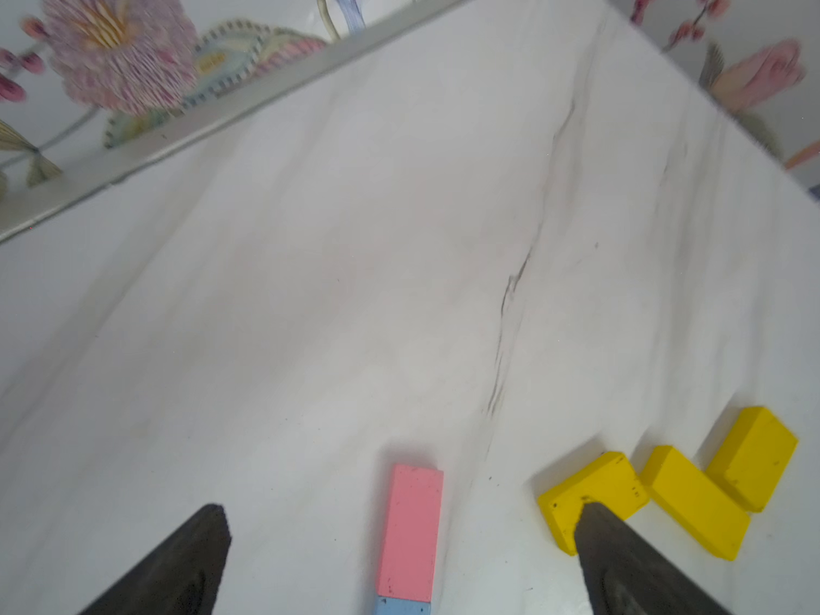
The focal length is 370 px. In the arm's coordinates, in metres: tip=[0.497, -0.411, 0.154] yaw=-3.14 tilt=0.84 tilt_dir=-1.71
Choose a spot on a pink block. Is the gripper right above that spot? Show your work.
Pink block: at (410, 533)
Where the gripper would land: (372, 493)
Offset right in the picture ≈ 0.019 m
Offset up in the picture ≈ -0.018 m
Picture right, in the arm's axes = (cos(yaw), sin(yaw)) = (cos(-3.14), sin(-3.14)) = (-1.000, -0.002)
Picture up, in the arm's axes = (-sin(yaw), cos(yaw)) = (0.002, -1.000)
Move = offset right · picture right + offset up · picture up = 0.019 · (-1.000, -0.002) + (-0.018) · (0.002, -1.000) = (-0.019, 0.018) m
New position = tip + move = (0.497, -0.411) + (-0.019, 0.018) = (0.478, -0.393) m
Distance to move = √((-0.019)² + 0.018²) = 0.026 m
Lined up (within 0.02 m)? 0.026 ≥ 0.02, so no
